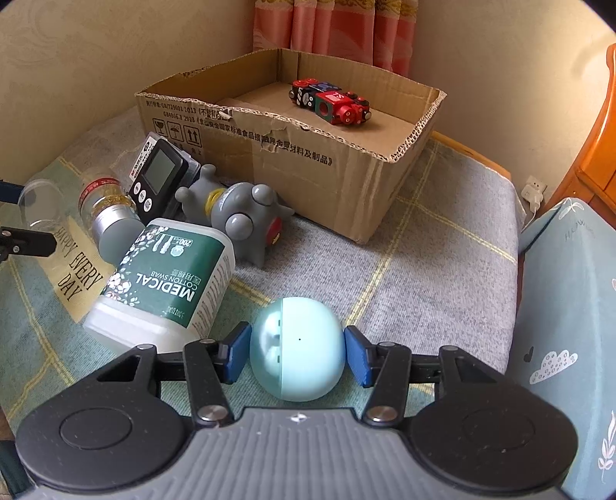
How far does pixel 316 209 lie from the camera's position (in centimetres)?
20.2

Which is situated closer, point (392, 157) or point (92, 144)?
point (392, 157)

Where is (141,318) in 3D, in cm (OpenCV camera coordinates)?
(-7.5, 2.6, 12.1)

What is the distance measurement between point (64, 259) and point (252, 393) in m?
0.197

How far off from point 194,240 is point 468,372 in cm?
14.5

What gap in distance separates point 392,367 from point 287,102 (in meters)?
0.352

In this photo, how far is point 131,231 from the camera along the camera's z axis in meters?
0.174

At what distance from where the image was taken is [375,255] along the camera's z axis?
0.206 metres

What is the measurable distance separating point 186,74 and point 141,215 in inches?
6.98

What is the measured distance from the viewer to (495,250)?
222 mm

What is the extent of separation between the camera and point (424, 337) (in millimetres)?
170

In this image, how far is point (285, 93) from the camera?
352 mm

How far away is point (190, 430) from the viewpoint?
52 millimetres

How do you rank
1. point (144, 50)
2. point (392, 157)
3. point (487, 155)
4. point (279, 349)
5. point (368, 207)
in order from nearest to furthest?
point (279, 349), point (392, 157), point (368, 207), point (144, 50), point (487, 155)

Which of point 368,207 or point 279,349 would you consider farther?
point 368,207

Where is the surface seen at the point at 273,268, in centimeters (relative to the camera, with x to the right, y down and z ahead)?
(-1.7, 0.3, 19.5)

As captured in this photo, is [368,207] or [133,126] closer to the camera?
[368,207]

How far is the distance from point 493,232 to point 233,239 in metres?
0.243

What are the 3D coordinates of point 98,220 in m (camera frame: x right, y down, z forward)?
(-0.137, -0.030, 0.161)

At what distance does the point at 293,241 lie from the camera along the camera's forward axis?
0.688ft

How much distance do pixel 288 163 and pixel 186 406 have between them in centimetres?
16.3

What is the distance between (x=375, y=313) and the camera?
18.0 centimetres

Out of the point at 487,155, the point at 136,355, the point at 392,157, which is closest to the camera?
the point at 136,355
